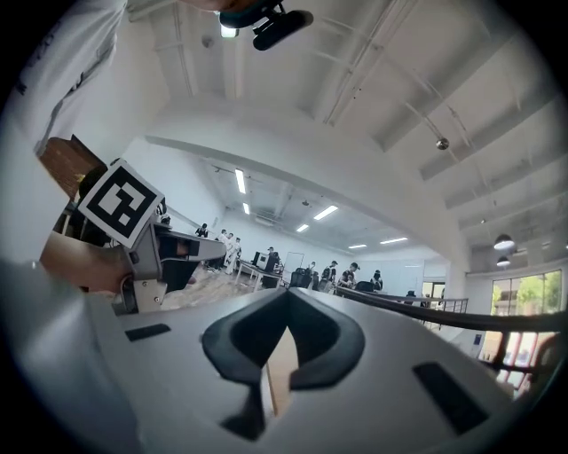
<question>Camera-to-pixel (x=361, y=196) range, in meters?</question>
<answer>1.8</answer>
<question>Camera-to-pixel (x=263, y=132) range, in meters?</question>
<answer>1.7</answer>
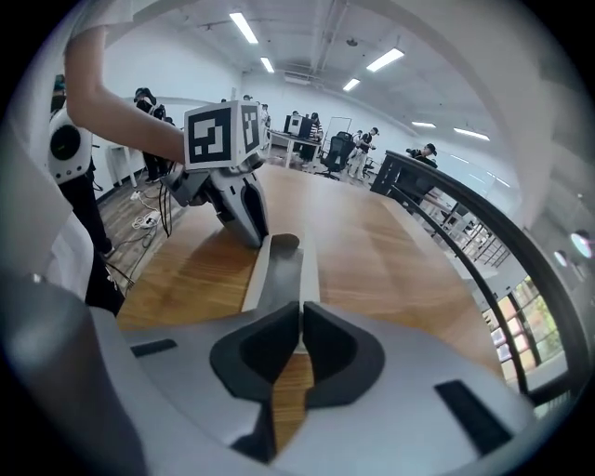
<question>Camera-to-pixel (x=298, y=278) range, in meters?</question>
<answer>0.2</answer>
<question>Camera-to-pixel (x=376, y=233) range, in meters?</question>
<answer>0.4</answer>
